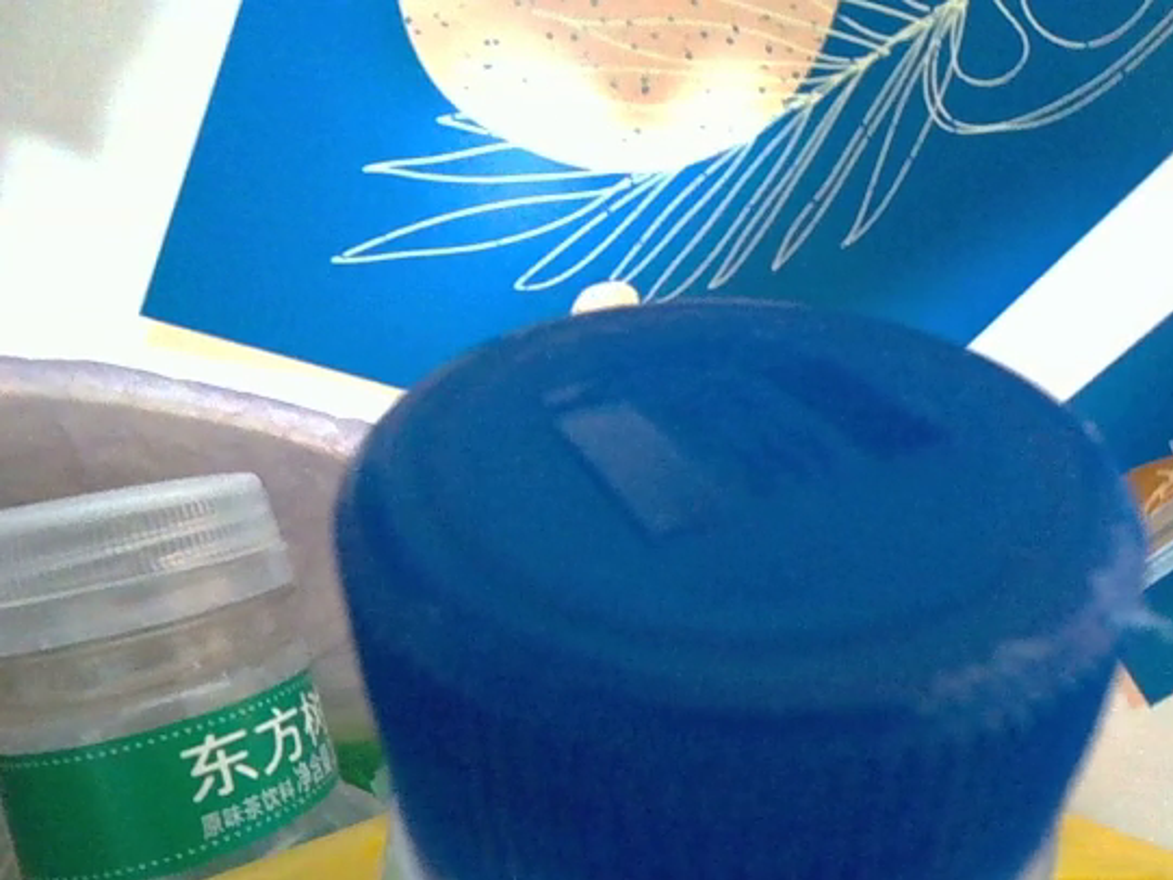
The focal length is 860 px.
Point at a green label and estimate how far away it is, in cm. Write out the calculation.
Position in the image: (152, 803)
Edge pixels: (154, 728), (192, 866)
Apparent size = sqrt((192 - 154)^2 + (866 - 728)^2) = 143 px
Physical size: about 1.8 cm
Distance from the camera = focal length * physical size / apparent size = 860 * 1.8 / 143 = 10.8 cm
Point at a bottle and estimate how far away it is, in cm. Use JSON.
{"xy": [165, 748], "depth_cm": 10.4}
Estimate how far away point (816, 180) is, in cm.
41.0
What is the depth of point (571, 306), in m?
0.428
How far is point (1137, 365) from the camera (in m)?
0.604
